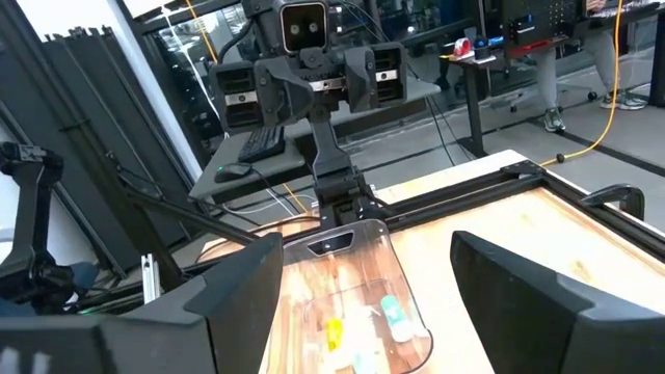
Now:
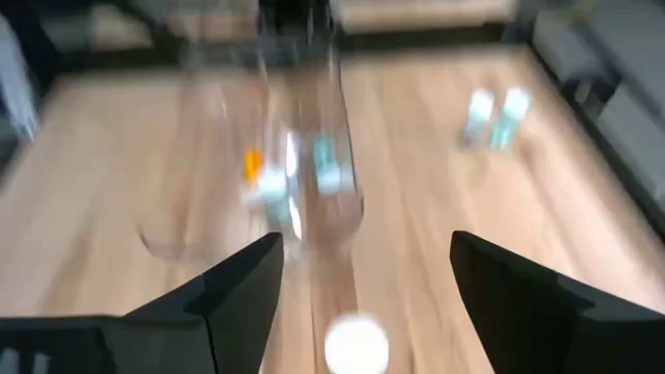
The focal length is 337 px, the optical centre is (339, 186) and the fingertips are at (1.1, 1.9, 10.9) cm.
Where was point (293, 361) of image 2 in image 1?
out of view
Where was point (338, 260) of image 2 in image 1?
out of view
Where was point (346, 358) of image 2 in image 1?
out of view
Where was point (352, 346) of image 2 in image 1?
out of view
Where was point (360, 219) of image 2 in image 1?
[430, 350]
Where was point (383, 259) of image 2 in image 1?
out of view
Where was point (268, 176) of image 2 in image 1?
[349, 337]
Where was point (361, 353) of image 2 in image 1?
out of view
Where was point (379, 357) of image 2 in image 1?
out of view
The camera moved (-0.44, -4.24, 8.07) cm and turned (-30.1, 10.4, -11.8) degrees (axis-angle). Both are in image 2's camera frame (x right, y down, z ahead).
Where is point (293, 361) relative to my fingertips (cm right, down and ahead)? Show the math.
Same point in image 1: out of view, so can't triangulate
Estimated depth ≈ 29.0 cm
Right of the camera = (x - centre x) × depth / focal length = (293 - 339) × 29.0 / 337 = -4.0 cm
Down from the camera = (y - centre y) × depth / focal length = (361 - 186) × 29.0 / 337 = 15.1 cm
Offset = (right, down, depth) - fingertips = (-4.0, 15.1, 29.0) - (1.1, 1.9, 10.9) = (-5.1, 13.2, 18.1) cm
Between the fingers? no
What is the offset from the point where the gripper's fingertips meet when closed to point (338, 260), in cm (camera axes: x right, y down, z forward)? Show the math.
Same point in image 1: out of view, so can't triangulate
Estimated depth ≈ 34.4 cm
Right of the camera = (x - centre x) × depth / focal length = (338 - 339) × 34.4 / 337 = -0.1 cm
Down from the camera = (y - centre y) × depth / focal length = (260 - 186) × 34.4 / 337 = 7.6 cm
Offset = (right, down, depth) - fingertips = (-0.1, 7.6, 34.4) - (1.1, 1.9, 10.9) = (-1.2, 5.7, 23.5) cm
Between the fingers? no
